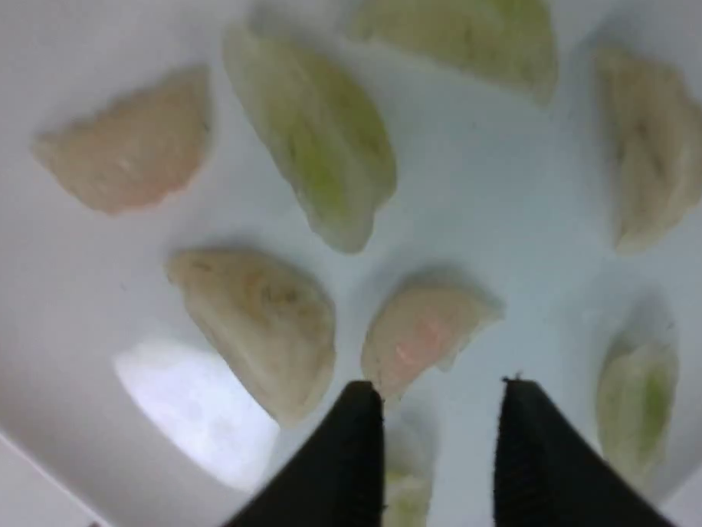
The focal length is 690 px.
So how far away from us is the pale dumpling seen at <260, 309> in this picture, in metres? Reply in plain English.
0.187 meters.

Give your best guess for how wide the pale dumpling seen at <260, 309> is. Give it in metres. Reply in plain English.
Something like 0.031 meters.

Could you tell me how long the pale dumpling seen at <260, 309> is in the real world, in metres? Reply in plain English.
Roughly 0.050 meters.

